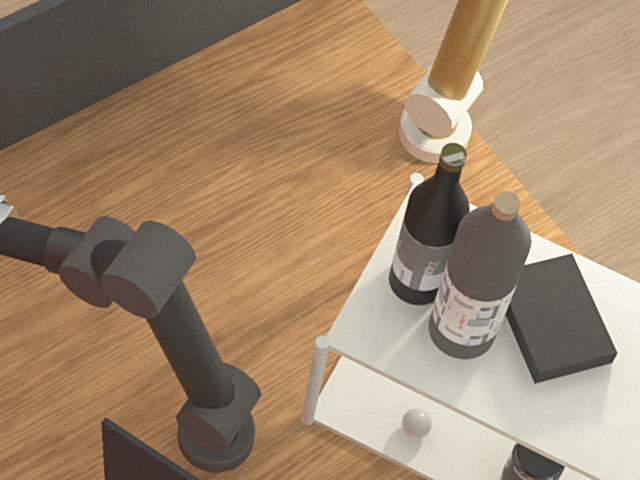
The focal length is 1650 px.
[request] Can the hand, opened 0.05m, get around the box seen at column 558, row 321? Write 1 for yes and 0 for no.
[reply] 0
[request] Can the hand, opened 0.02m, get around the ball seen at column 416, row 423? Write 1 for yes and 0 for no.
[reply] 0
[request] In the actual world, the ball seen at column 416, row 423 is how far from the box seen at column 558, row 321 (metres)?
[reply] 0.27
